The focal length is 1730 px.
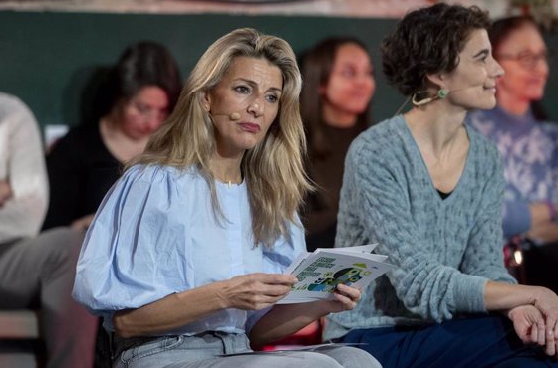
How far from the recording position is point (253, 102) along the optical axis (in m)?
4.21

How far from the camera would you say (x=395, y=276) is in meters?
4.60

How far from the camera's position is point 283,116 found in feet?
14.4

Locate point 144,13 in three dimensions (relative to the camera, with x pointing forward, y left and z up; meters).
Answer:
(7.78, 0.60, 0.77)

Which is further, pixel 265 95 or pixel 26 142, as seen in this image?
pixel 26 142

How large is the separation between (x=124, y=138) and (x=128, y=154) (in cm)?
8

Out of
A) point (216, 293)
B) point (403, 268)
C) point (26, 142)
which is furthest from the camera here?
point (26, 142)

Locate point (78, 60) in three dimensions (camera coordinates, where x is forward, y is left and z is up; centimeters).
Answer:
(770, 90, 55)

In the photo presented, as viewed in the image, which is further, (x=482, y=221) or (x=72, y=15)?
(x=72, y=15)

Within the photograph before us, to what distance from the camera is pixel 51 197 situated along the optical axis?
744 cm

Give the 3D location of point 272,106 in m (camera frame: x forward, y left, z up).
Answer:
(4.28, 0.02, 0.19)

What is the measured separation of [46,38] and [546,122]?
247 cm

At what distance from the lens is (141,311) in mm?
3867

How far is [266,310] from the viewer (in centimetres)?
435

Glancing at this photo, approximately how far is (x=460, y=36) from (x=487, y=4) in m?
3.34

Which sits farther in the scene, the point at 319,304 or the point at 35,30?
the point at 35,30

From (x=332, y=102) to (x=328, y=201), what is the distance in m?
0.52

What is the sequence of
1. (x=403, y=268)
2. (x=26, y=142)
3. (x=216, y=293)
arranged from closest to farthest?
1. (x=216, y=293)
2. (x=403, y=268)
3. (x=26, y=142)

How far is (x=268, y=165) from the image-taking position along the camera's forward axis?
4.40 meters

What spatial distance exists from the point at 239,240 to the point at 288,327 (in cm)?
25

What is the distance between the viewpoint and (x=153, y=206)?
3995 millimetres

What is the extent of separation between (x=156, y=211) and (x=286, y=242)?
0.50m

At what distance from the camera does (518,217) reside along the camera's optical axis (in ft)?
26.3
